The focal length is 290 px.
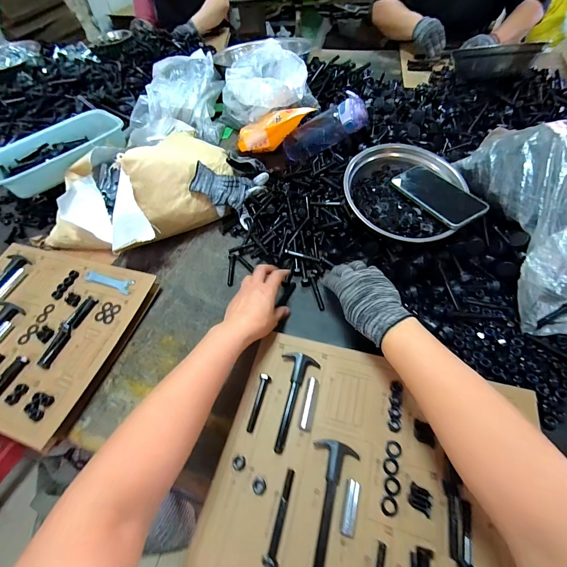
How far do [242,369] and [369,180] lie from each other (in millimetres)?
424

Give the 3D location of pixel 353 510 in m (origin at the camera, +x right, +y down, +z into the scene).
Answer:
(0.080, 0.258, 0.328)

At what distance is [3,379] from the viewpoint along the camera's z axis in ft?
1.49

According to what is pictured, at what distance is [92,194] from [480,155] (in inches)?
31.04

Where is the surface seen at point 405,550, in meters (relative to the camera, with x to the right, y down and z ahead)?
(0.131, 0.288, 0.310)

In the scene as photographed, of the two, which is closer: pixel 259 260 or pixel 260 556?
pixel 260 556

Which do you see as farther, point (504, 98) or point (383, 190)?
point (504, 98)

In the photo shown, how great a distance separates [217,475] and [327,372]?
0.20m

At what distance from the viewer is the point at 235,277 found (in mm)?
573

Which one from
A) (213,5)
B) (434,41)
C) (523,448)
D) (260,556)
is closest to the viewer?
(523,448)

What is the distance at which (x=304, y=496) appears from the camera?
0.34m

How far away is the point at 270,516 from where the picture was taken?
1.095 ft

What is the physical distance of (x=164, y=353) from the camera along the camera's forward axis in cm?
49.1

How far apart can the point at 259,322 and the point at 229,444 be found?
167 millimetres

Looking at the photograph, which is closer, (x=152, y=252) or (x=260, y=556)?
(x=260, y=556)

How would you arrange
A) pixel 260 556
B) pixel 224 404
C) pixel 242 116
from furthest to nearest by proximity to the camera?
pixel 242 116
pixel 224 404
pixel 260 556

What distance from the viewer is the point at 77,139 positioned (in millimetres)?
804

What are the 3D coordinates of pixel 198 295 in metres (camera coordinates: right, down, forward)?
(-0.165, 0.024, 0.557)

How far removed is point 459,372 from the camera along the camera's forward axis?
29.4cm

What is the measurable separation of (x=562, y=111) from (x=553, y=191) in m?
0.47

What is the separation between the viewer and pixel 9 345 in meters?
0.49

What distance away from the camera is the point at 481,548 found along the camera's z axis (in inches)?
11.94

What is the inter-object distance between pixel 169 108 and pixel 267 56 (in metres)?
0.30
